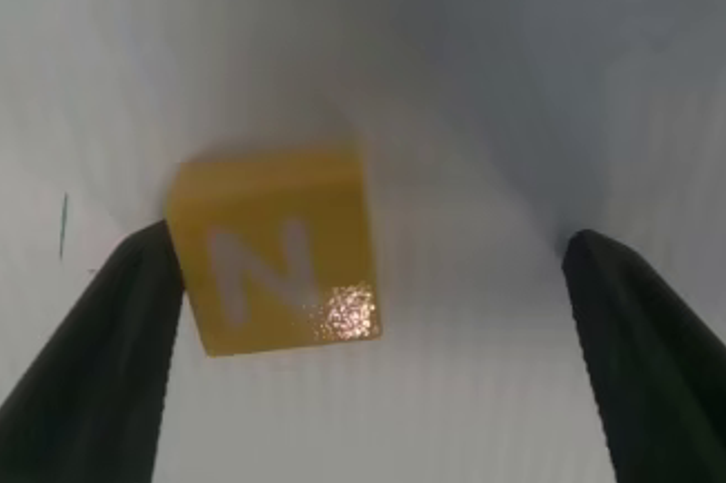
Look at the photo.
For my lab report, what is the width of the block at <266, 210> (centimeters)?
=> It's about 2.9cm across.
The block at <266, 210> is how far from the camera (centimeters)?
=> 10.7cm, roughly.
